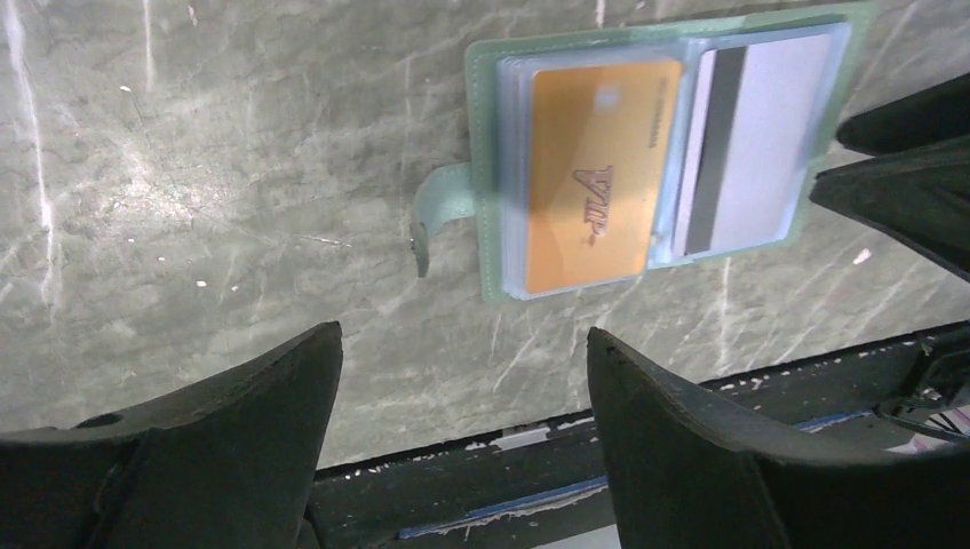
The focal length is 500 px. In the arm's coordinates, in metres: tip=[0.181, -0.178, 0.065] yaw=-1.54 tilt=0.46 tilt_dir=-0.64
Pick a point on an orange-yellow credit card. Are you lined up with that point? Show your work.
Orange-yellow credit card: pixel (601, 105)
Where the gripper would land: (426, 251)
Gap right in the picture ≈ 0.059 m
Gap up in the picture ≈ 0.056 m
Picture right, in the arm's axes = (cos(yaw), sin(yaw)) = (cos(-1.54), sin(-1.54)) = (0.031, -1.000)
Picture up, in the arm's axes = (-sin(yaw), cos(yaw)) = (1.000, 0.031)
Move = gap right × picture right + gap up × picture up = 0.059 × (0.031, -1.000) + 0.056 × (1.000, 0.031) = (0.058, -0.057) m
New position = tip + move = (0.181, -0.178) + (0.058, -0.057) = (0.239, -0.235) m
Distance to move = √(0.058² + (-0.057)²) = 0.081 m
Lined up (within 0.02 m)? 0.081 ≥ 0.02, so no
